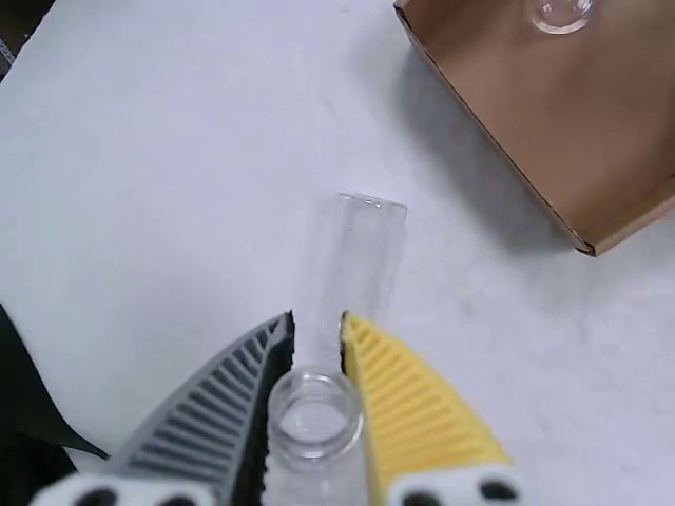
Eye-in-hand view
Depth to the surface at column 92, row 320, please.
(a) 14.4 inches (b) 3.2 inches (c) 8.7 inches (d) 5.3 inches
(a)

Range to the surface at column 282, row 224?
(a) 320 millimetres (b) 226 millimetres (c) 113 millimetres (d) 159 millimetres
(a)

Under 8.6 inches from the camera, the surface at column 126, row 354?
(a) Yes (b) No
(b)

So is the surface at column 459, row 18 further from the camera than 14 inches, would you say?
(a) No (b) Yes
(a)

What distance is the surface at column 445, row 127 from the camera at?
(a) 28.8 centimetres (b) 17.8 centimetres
(a)

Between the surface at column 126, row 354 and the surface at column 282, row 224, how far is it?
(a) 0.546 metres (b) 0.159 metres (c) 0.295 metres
(b)

